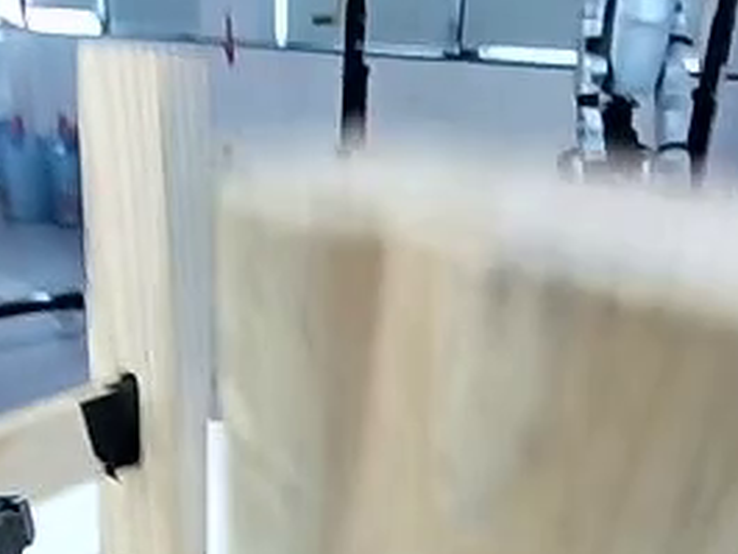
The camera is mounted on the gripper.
**Question:** camera to the spot at pixel <455, 251> distance pls
(Unit: millimetres) Digits only.
**Answer:** 50

**Question:** What distance separates the spot at pixel <193, 494> from the camera? (Unit: millimetres) Digits only.
**Answer:** 275

**Question:** What's the distance to the spot at pixel <580, 315> from the camera position? (Unit: millimetres) Digits only.
**Answer:** 51

**Question:** What's the z-distance of the spot at pixel <558, 279> from the camera? (Unit: millimetres) Digits only.
**Answer:** 51

